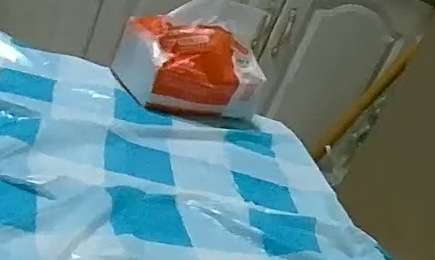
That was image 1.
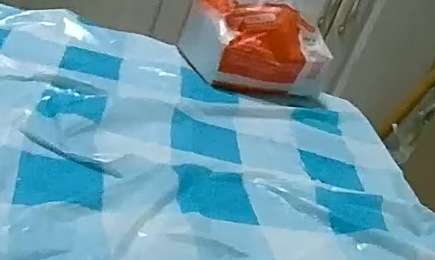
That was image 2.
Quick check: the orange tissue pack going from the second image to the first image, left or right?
Left.

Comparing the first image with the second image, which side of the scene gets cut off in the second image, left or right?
Right.

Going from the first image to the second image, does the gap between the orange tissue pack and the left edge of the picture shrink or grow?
Grow.

